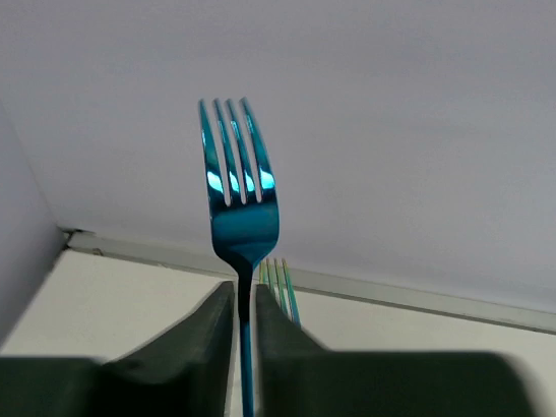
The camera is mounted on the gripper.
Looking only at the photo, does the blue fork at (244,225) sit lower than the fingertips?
no
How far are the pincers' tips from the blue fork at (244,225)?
3.3cm
